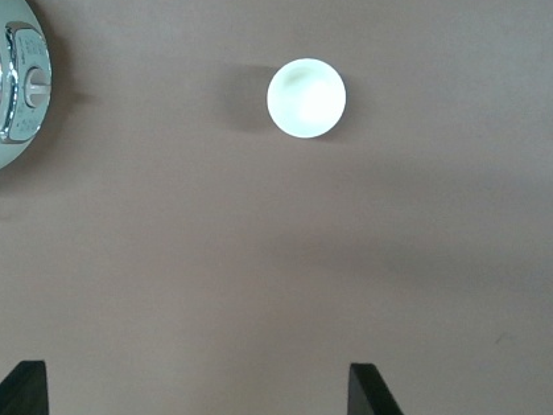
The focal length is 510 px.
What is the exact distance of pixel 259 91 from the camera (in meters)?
0.588

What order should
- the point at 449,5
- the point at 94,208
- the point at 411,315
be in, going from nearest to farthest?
the point at 449,5 < the point at 94,208 < the point at 411,315

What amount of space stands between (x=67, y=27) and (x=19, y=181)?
19.5cm

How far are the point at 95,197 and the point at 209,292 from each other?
0.604 feet

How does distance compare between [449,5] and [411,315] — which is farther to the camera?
[411,315]

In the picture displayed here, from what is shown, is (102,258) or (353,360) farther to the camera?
(353,360)

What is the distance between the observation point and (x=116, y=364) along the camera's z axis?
2.173 ft

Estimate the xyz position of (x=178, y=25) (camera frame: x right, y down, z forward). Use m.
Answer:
(-0.111, -0.205, 0.567)

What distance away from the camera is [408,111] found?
1.970 ft

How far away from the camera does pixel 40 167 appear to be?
0.598m

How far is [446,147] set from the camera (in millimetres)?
612

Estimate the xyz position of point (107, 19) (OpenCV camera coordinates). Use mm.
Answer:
(-192, -214, 561)

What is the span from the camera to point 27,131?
0.517 meters

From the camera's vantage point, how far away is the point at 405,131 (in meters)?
0.606

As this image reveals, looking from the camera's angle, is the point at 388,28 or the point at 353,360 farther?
the point at 353,360

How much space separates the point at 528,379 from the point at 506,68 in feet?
1.290

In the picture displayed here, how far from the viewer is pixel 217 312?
0.650m

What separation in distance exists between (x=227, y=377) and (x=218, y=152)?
296mm

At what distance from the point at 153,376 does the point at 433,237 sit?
0.399 metres

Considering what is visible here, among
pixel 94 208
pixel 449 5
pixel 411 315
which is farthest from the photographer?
pixel 411 315

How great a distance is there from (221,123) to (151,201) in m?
0.128

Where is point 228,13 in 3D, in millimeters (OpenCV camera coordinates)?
(-54, -217, 566)

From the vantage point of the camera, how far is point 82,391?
26.41 inches
